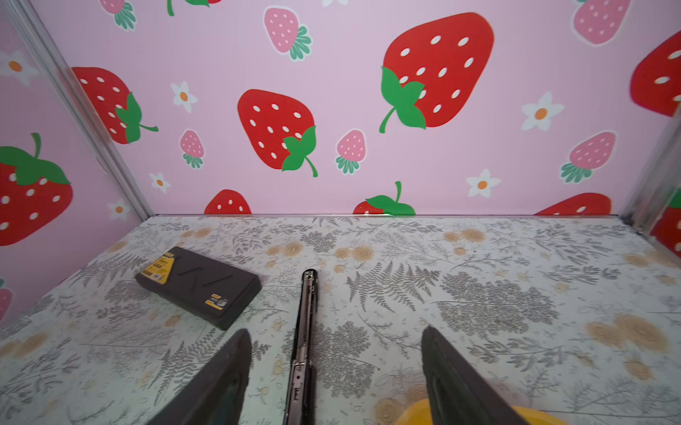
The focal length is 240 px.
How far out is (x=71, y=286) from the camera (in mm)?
494

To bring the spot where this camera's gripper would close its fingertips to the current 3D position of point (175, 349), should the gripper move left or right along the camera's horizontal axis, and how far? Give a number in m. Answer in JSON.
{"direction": "left", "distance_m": 0.235}

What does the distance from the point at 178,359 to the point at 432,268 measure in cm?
40.8

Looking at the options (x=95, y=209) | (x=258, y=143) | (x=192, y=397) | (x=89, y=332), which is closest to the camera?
(x=192, y=397)

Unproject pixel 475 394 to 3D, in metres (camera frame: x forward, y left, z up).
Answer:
(0.062, -0.036, -0.046)

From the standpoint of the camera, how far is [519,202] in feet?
1.67

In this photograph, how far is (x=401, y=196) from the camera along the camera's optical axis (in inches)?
21.90

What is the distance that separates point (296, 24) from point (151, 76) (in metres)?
0.36

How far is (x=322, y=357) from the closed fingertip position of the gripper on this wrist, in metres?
0.26

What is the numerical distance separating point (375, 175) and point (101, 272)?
0.64 m

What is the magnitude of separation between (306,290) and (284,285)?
69mm

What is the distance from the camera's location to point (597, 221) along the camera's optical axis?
0.45 m

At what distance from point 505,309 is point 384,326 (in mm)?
170

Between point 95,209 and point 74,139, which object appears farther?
point 95,209

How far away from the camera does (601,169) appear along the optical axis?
44.8cm

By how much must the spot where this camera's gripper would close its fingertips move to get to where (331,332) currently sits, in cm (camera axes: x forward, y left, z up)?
(24.5, 0.5, -11.8)

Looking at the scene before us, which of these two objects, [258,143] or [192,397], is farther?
[258,143]

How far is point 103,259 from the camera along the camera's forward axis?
1.827ft

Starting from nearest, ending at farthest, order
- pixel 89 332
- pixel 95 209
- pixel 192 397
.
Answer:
pixel 192 397
pixel 89 332
pixel 95 209

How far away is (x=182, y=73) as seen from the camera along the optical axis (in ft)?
1.70

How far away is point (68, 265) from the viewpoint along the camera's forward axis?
57.1 centimetres

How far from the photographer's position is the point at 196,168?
2.081 ft

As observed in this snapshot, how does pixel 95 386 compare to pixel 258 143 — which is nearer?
pixel 95 386

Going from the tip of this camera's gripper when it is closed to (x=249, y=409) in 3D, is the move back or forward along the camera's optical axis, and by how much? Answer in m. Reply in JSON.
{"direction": "forward", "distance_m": 0.182}

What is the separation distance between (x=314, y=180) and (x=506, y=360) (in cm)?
45.6

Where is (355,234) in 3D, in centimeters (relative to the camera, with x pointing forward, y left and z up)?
(51.2, -4.0, -5.7)

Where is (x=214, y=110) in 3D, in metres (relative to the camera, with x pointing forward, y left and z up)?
(0.547, 0.280, 0.207)
